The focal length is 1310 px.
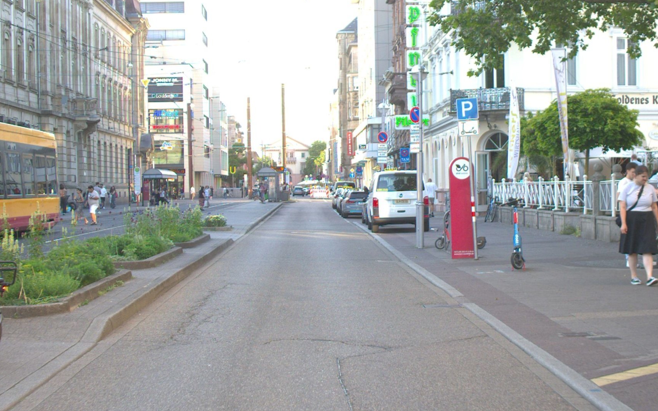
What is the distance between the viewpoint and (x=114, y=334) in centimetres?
1329

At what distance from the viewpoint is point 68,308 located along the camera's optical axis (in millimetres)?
14059

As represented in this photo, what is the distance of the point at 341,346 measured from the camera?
42.5 feet

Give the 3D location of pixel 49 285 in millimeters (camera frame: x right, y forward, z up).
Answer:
(-3267, 15348, -925)

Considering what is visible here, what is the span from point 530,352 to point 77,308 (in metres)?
4.88

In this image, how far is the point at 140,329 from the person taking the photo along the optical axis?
14.5 metres

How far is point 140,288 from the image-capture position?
17.9m

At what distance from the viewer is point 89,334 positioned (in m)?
13.2

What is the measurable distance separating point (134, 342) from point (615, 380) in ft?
16.7

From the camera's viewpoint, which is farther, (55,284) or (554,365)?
(55,284)

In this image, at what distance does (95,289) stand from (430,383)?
25.6 ft

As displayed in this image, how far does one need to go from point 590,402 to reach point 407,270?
15.5 meters

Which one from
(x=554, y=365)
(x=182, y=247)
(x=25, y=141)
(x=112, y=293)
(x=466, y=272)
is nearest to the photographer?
(x=554, y=365)

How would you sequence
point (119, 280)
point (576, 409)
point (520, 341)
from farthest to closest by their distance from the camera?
point (119, 280)
point (520, 341)
point (576, 409)

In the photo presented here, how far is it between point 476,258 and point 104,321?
1391cm

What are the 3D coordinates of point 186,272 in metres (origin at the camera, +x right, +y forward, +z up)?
(-2.33, 21.54, -1.10)

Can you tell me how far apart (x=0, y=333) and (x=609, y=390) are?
4960 millimetres

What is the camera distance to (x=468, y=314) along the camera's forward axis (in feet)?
52.8

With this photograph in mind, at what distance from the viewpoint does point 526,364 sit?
38.1 ft

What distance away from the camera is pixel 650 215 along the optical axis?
61.3 feet

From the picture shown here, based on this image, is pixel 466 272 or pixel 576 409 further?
pixel 466 272

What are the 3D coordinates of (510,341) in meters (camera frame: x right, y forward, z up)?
(1.85, 13.37, -1.38)
